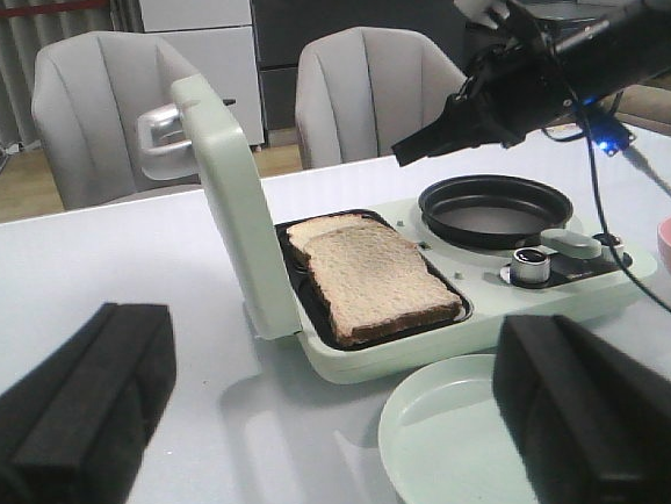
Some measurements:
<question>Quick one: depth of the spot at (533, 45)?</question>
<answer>Approximately 404 millimeters</answer>
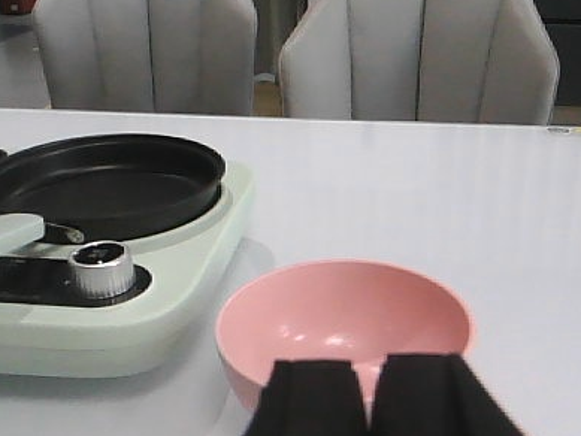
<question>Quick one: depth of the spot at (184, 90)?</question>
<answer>Approximately 1796 millimeters</answer>
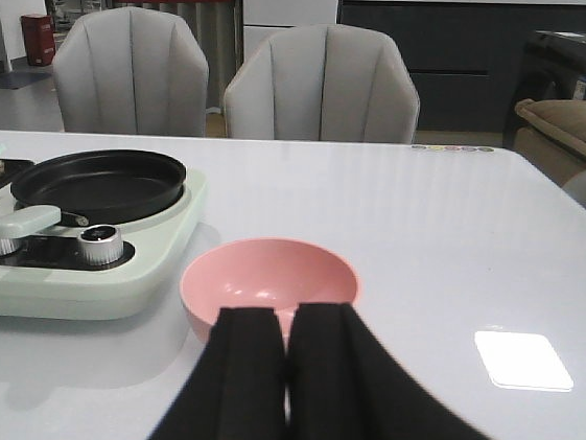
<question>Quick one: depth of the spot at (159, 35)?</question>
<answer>Approximately 1673 millimeters</answer>
